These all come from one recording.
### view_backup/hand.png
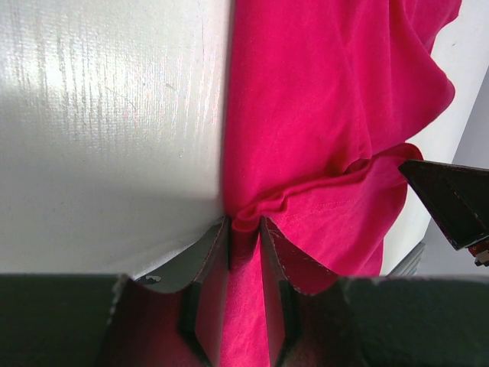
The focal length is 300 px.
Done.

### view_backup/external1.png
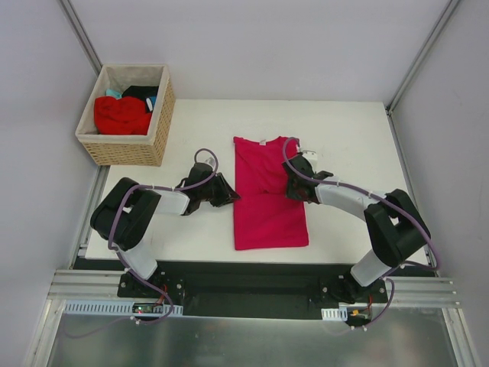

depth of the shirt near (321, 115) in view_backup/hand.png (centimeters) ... 17
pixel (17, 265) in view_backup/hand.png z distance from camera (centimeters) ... 9
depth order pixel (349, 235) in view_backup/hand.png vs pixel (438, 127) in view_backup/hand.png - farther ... pixel (438, 127) in view_backup/hand.png
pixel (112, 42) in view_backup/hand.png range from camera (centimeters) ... 9
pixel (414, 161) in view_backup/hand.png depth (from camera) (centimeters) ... 26
